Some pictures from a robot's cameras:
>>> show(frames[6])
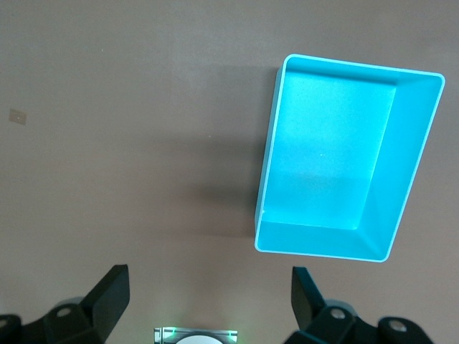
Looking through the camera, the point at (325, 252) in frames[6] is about 49 cm away.
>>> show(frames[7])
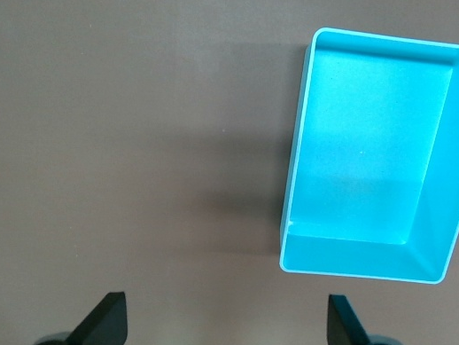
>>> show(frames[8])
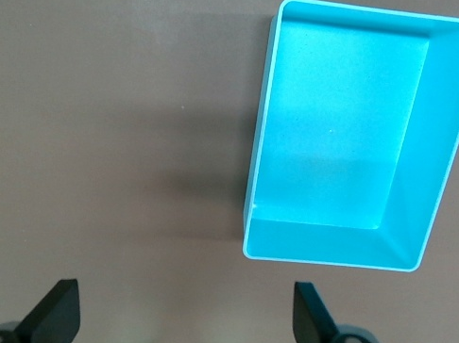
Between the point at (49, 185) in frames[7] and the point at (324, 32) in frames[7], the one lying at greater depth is the point at (49, 185) in frames[7].
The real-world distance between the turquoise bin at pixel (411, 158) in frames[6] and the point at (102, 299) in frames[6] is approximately 48 cm.
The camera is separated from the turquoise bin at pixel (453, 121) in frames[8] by 45 cm.
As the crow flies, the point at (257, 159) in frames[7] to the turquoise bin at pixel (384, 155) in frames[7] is 20 cm.
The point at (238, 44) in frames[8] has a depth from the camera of 49 cm.
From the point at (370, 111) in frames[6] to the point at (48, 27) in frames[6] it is 58 cm.
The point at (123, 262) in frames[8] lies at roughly 59 cm from the camera.
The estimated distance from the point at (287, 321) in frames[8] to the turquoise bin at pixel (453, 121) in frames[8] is 41 cm.
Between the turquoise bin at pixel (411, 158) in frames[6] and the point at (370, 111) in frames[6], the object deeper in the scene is the point at (370, 111) in frames[6].
